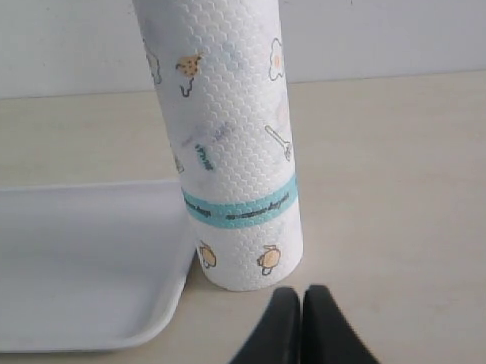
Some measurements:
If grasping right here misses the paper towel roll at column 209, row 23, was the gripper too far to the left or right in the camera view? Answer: right
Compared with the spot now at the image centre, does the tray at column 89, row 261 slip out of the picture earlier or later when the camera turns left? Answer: later
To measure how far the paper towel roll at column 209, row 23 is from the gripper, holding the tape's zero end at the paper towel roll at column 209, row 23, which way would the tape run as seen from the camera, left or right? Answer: right
